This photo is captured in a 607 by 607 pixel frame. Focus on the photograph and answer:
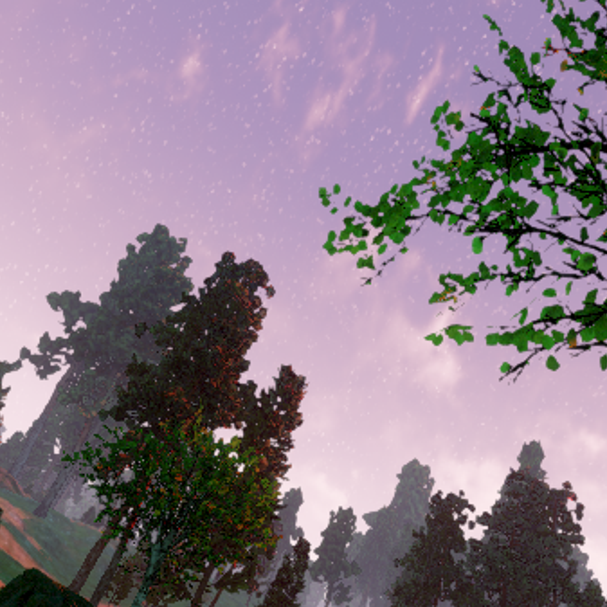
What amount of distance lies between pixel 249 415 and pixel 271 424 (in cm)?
372

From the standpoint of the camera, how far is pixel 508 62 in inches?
255

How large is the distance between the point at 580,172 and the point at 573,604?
7542 centimetres

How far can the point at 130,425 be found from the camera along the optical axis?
5390 centimetres

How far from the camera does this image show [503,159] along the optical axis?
9.05m

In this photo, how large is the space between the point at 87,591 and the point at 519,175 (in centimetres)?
8404

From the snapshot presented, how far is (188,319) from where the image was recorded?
6556cm

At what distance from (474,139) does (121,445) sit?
57.9 ft

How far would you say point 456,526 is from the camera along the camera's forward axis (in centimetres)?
7074

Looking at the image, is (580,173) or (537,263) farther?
(537,263)

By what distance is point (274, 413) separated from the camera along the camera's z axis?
62598mm

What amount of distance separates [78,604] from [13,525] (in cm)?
6418

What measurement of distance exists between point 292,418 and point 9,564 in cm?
3076

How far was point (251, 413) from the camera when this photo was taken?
65466 mm

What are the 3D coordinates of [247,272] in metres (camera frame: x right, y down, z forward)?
(-6.21, -3.11, 70.61)

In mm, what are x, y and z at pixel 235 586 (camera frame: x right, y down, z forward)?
(-6754, 29058, 56419)

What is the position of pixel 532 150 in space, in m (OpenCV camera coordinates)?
(3.60, -2.31, 9.00)

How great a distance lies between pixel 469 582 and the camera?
2680 inches

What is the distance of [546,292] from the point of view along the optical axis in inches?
253
